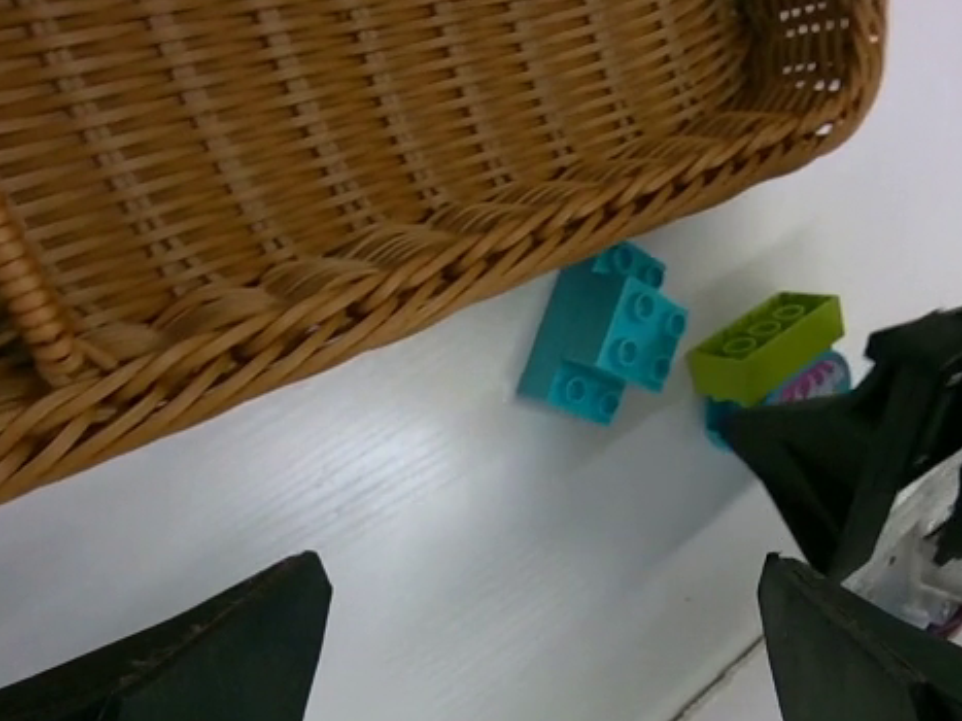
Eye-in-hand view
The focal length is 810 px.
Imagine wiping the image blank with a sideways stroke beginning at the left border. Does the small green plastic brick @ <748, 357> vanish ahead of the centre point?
No.

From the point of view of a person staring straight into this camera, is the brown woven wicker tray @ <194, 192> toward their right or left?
Right.

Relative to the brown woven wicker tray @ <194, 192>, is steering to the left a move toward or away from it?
Toward.

